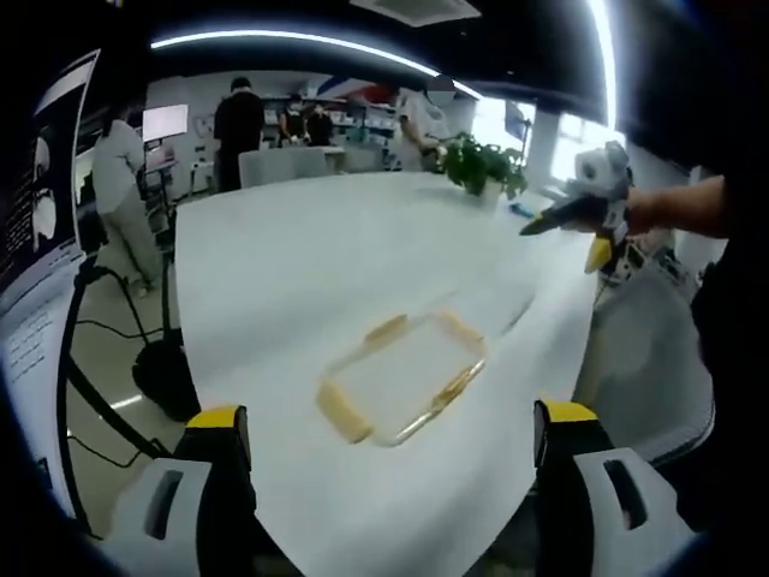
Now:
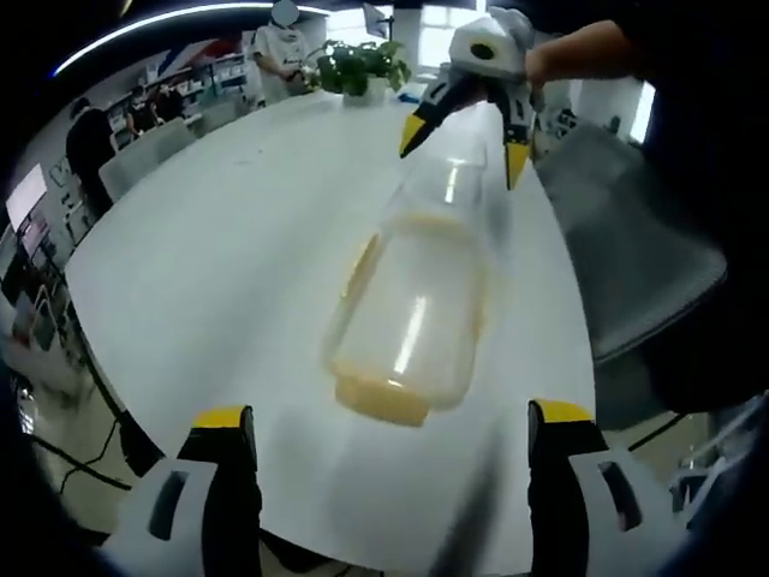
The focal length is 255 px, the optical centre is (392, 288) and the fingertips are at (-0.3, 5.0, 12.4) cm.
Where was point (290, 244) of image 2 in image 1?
[351, 294]
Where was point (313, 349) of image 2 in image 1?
[320, 366]
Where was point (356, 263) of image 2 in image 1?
[377, 326]
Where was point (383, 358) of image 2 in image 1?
[360, 394]
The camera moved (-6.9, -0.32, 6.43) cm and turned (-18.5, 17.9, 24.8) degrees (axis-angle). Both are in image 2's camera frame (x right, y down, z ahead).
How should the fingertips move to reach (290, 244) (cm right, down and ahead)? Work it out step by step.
Same point in image 1: (351, 294)
Lens distortion: too large to triangulate
Depth by eye ≈ 26.1 cm
Right of the camera ≈ -11.2 cm
Down from the camera ≈ -4.8 cm
Offset = (right, down, depth) - fingertips = (-11.2, -4.8, 26.1) - (-0.3, 5.0, 12.4) = (-10.9, -9.8, 13.7) cm
Is that point where the fingertips would close? no
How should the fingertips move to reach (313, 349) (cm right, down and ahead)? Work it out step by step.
Same point in image 1: (320, 366)
Lens distortion: too large to triangulate
Depth by eye ≈ 18.7 cm
Right of the camera ≈ -6.1 cm
Down from the camera ≈ 4.7 cm
Offset = (right, down, depth) - fingertips = (-6.1, 4.7, 18.7) - (-0.3, 5.0, 12.4) = (-5.8, -0.3, 6.3) cm
Is that point where the fingertips would close? no
